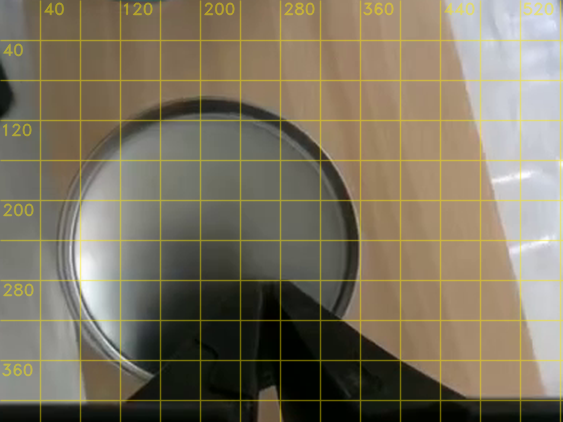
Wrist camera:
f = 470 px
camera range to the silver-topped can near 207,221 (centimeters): 10.5
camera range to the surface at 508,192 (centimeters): 28.1
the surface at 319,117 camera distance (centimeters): 21.4
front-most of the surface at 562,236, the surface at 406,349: surface at 406,349
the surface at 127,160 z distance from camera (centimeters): 10.1
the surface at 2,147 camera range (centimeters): 22.4
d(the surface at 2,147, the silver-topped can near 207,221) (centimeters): 17.6
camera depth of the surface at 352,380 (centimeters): 6.4
